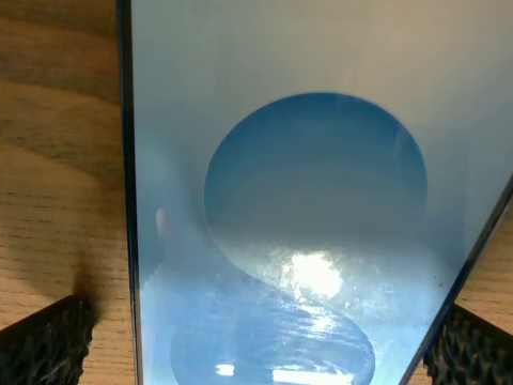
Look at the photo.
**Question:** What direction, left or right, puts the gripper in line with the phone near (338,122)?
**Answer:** right

